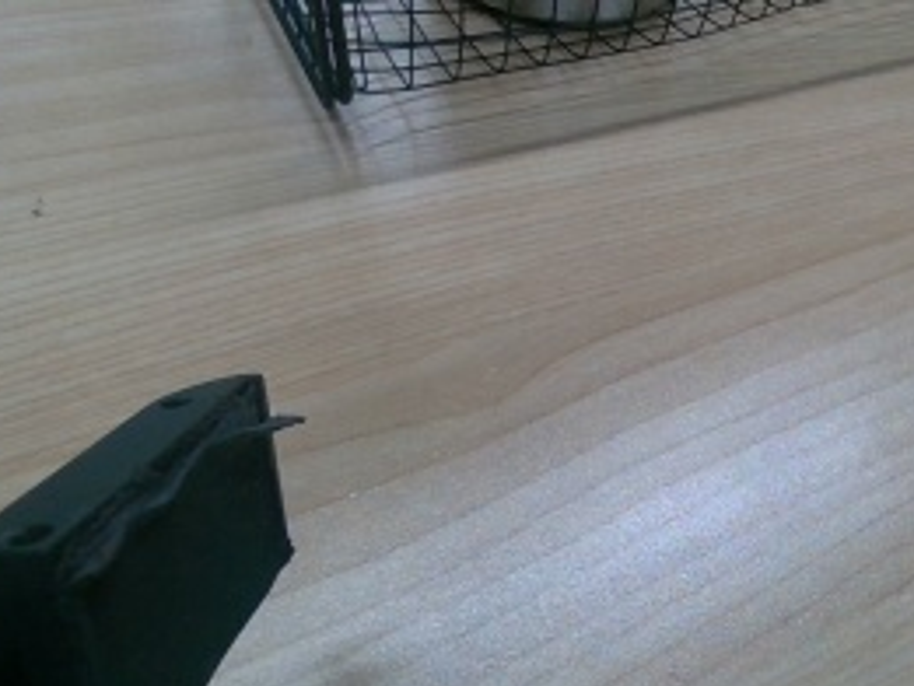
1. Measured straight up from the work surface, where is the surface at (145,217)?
Its height is 0 millimeters.
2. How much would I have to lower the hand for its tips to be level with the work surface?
The tips are 37 millimeters up.
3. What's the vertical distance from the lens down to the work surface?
It's 133 millimeters up.
